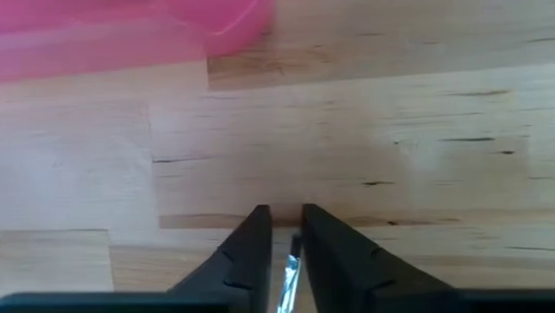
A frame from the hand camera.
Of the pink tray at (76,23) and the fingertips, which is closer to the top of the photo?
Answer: The pink tray at (76,23).
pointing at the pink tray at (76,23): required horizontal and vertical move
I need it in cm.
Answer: Left 7.4 cm, then up 5.8 cm.
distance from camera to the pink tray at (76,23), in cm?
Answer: Approx. 11.7 cm.
